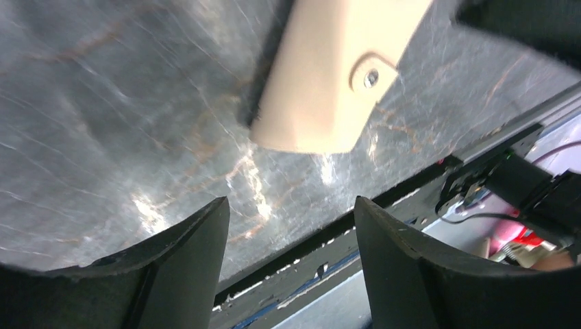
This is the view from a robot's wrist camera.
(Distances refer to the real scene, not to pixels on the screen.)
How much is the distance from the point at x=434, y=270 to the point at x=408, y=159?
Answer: Roughly 24.4 centimetres in a straight line.
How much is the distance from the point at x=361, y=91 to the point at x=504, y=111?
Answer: Roughly 28.1 centimetres in a straight line.
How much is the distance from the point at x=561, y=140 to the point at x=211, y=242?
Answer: Roughly 69.6 centimetres in a straight line.
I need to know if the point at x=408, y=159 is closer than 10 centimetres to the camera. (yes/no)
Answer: no
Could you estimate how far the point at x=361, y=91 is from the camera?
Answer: Close to 16.5 centimetres.
